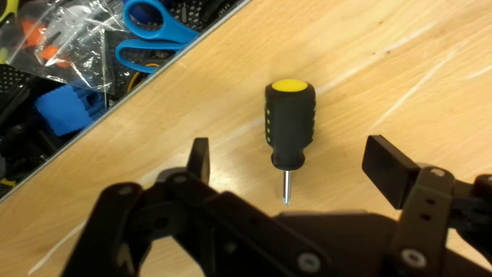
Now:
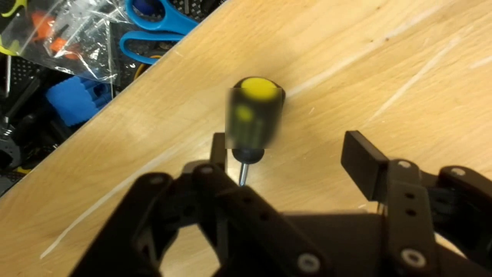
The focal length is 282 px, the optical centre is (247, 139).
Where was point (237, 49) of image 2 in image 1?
[242, 61]
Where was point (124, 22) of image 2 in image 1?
[120, 30]
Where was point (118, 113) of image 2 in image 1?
[117, 124]
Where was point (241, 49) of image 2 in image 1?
[246, 60]
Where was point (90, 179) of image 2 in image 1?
[86, 191]
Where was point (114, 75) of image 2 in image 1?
[109, 84]
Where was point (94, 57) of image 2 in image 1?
[88, 66]
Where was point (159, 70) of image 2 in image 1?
[162, 81]
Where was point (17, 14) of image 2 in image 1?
[7, 21]
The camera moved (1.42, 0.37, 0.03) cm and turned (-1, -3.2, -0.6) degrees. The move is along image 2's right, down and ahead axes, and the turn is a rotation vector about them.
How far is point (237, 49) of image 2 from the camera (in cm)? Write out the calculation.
Same point in image 1: (242, 61)
Lens distortion: small
Without the rotation = (242, 61) rotated by (1, 3.2, 0.6) degrees = (259, 56)
Disparity in x = 259 - 237 = 22 px
Pixels from centre = 259 - 247 = 12 px
Depth = (focal length · move right - pixels from centre · move ahead) / disparity = (282 · 1.42 - 12 · 0.03) / 22 = (400.44 - 0.36) / 22 = 400.08 / 22 = 18.2 cm
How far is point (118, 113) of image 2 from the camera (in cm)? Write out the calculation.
Same point in image 1: (117, 124)
Lens distortion: small
Without the rotation = (117, 124) rotated by (1, 3.2, 0.6) degrees = (136, 118)
Disparity in x = 136 - 118 = 18 px
Pixels from centre = 136 - 247 = -111 px
Depth = (focal length · move right - pixels from centre · move ahead) / disparity = (282 · 1.42 - (-111) · 0.03) / 18 = (400.44 - (-3.33)) / 18 = 403.77 / 18 = 22.4 cm
